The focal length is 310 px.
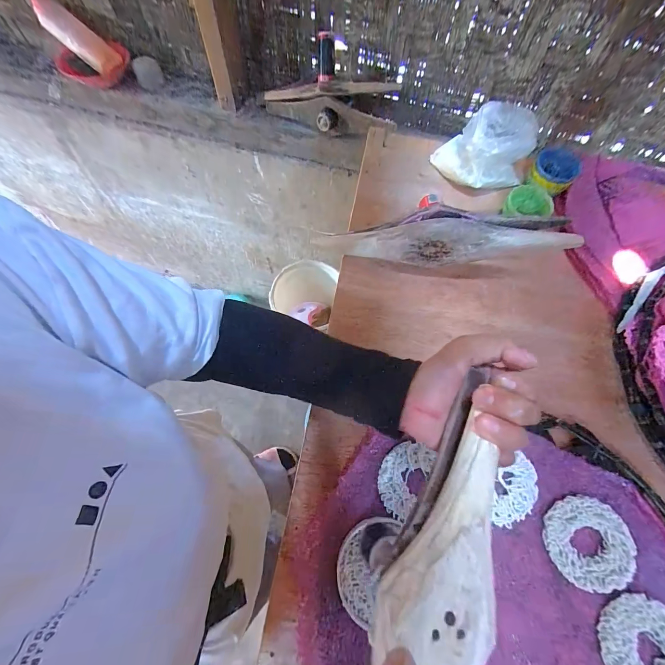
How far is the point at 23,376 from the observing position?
0.540 feet

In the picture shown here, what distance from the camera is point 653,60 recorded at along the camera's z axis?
54.3 centimetres

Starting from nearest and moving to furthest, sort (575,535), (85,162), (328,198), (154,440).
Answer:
(154,440)
(575,535)
(328,198)
(85,162)

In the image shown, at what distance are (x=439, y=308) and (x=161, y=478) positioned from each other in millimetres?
347

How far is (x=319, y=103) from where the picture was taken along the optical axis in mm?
654

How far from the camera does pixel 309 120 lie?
2.221ft

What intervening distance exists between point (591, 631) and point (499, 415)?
0.846 ft

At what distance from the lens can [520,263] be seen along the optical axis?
1.401 ft

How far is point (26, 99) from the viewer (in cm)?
80.7

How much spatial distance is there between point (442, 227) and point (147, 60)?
0.89 meters

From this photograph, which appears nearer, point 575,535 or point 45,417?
point 45,417

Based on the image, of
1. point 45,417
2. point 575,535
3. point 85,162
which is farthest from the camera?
point 85,162

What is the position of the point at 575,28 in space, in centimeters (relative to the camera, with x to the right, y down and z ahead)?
(41.9, -52.4, 53.8)

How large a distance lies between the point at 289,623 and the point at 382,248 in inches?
15.61

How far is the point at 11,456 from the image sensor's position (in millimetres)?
157

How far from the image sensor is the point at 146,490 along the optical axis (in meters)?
0.21

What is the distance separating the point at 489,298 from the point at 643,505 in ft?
0.87

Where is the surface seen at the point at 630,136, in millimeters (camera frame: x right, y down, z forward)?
(609, -401, 638)

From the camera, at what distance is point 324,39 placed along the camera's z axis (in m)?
0.63

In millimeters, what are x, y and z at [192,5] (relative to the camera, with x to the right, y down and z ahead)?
(-286, -668, 638)

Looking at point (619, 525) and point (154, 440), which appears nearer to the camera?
point (154, 440)

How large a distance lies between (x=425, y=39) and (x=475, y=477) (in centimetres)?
74.7

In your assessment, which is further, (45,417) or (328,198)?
(328,198)
